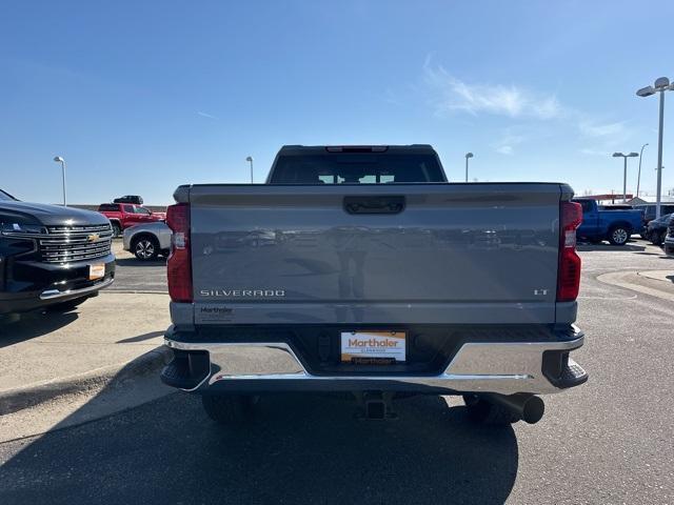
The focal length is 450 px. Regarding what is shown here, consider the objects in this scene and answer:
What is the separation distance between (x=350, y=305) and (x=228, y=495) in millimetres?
1281

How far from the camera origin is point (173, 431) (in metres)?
3.29

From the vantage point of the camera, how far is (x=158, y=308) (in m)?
6.55

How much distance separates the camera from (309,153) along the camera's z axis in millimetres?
4059

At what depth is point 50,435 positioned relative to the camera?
3225 mm

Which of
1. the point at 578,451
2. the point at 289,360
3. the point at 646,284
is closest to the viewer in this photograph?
the point at 289,360

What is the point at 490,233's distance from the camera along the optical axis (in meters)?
2.43

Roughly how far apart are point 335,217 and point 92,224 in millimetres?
4359

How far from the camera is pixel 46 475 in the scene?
2729 millimetres

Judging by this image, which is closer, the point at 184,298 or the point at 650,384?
the point at 184,298

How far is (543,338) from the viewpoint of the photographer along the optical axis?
7.93 feet

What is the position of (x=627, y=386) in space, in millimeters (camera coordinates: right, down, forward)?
(2695, 1247, 4148)

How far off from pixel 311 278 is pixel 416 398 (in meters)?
2.01

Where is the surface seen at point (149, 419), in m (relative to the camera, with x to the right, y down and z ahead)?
(-1.47, 1.31, 3.50)

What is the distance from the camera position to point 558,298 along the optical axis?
8.14ft

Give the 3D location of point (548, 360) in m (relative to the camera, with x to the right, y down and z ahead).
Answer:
(1.16, 0.59, 2.44)

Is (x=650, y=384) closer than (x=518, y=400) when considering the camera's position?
No

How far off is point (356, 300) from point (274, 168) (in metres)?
2.01

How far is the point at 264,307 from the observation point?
248 centimetres

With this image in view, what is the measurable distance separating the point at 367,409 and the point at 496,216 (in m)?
1.30

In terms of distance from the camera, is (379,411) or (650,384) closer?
(379,411)

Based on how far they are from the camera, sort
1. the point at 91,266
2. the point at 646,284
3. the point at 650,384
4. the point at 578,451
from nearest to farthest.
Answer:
1. the point at 578,451
2. the point at 650,384
3. the point at 91,266
4. the point at 646,284

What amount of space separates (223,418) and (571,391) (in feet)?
9.98
